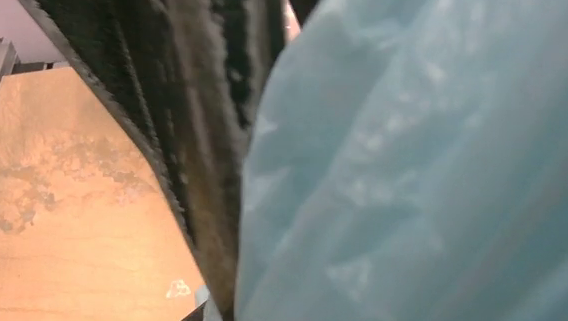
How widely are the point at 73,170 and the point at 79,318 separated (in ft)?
0.505

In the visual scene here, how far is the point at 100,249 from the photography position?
1.073 ft

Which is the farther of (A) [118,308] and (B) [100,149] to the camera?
(B) [100,149]

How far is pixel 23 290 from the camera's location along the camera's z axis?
301mm

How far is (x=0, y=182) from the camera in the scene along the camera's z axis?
15.01 inches

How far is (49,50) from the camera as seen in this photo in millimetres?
572

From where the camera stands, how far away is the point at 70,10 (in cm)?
6.5

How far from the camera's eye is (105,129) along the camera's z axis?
43.5cm

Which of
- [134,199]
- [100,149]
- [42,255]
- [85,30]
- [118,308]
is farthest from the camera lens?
[100,149]

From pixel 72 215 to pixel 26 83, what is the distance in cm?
23.0

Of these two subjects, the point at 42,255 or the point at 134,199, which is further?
the point at 134,199

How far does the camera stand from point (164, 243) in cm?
33.2

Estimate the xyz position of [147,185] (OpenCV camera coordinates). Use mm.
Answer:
(-120, 22, 378)

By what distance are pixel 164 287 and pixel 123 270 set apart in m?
0.036

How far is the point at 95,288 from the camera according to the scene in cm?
30.2

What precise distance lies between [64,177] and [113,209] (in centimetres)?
6.7

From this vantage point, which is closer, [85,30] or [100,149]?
[85,30]

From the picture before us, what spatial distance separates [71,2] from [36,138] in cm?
41.9

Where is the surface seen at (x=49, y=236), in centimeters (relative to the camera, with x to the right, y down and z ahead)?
(-18.8, 6.1, 33.7)

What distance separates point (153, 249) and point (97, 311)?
60 mm

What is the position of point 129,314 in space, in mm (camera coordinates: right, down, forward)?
(-107, 106, 288)

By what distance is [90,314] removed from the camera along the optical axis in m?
0.288

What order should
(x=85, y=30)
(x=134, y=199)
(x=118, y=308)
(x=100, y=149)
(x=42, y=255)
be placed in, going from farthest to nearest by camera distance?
(x=100, y=149) → (x=134, y=199) → (x=42, y=255) → (x=118, y=308) → (x=85, y=30)
